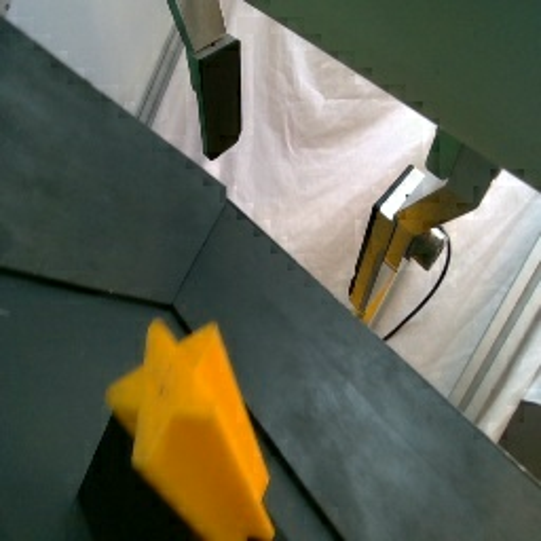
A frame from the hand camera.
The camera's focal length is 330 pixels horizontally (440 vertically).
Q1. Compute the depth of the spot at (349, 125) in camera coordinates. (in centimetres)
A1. 68.0

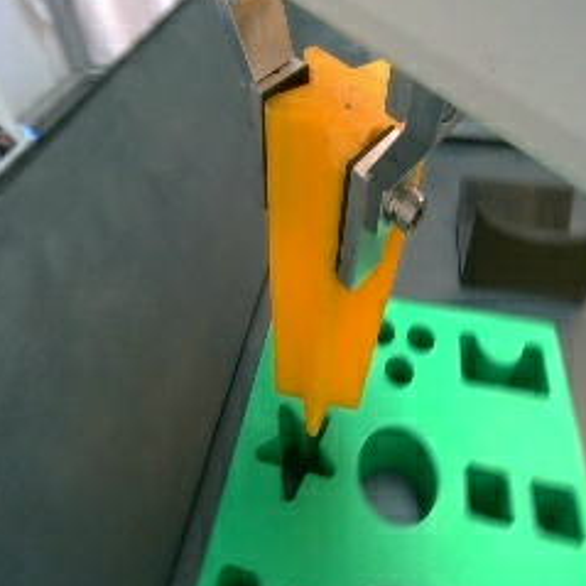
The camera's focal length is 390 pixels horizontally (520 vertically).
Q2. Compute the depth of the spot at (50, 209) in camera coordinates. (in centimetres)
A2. 28.5

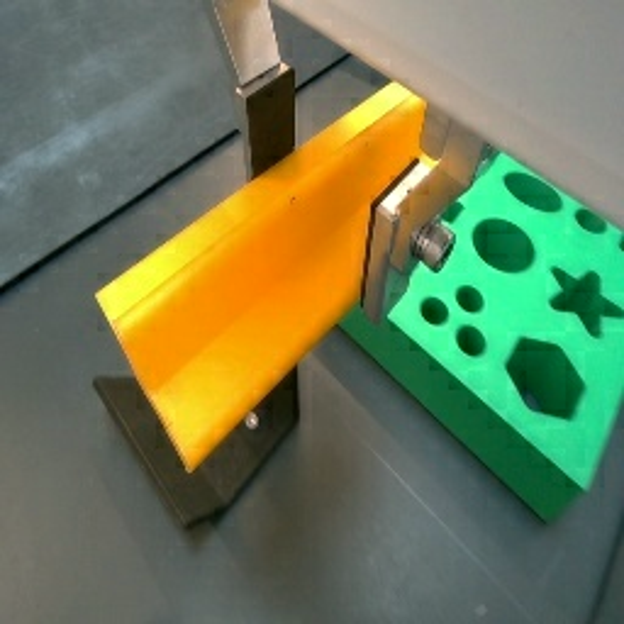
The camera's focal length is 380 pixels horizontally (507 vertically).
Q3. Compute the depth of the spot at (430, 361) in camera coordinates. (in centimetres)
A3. 28.2

